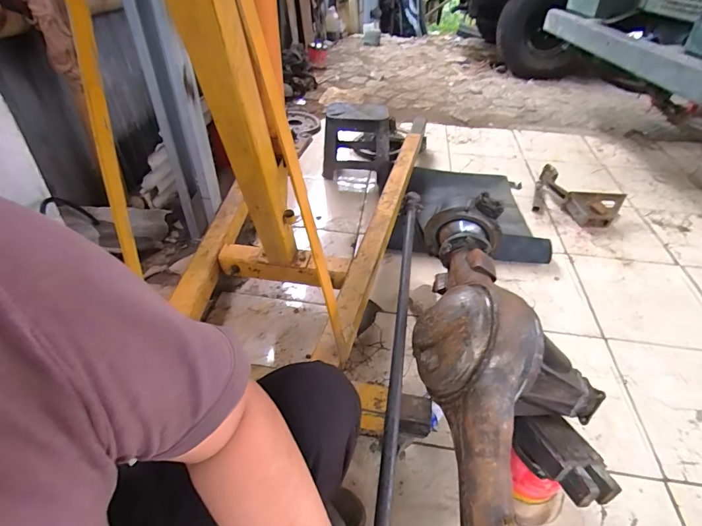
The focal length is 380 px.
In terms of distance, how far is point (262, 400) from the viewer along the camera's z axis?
407 mm

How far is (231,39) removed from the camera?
23.26 inches

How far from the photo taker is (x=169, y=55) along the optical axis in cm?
91.5

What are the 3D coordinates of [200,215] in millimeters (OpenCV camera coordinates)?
(-505, -160, 1286)

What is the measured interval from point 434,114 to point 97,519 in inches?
92.43

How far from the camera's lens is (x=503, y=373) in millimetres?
634

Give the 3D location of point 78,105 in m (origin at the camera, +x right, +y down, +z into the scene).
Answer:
(-0.711, -0.412, 1.001)

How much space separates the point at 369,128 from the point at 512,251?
2.538 feet

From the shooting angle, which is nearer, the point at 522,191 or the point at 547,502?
the point at 547,502

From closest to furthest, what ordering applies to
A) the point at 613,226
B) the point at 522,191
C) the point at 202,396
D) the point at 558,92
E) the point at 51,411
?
the point at 51,411, the point at 202,396, the point at 613,226, the point at 522,191, the point at 558,92

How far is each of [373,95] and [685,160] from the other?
5.516ft

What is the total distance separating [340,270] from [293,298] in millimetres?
215

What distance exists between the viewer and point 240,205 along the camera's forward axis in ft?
4.326

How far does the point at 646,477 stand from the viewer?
33.72 inches

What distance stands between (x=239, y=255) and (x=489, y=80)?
2.242 metres

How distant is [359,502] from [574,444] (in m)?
0.441

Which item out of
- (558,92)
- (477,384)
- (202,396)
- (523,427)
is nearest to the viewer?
(202,396)

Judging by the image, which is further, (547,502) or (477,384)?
(547,502)

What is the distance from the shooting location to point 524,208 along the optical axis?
161.0 centimetres

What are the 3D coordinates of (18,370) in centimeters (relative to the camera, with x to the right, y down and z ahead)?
(-12.6, 4.1, 14.6)

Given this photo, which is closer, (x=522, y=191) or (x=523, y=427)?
(x=523, y=427)

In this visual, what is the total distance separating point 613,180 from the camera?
171.4cm

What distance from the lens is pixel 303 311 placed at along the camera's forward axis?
120.5 centimetres
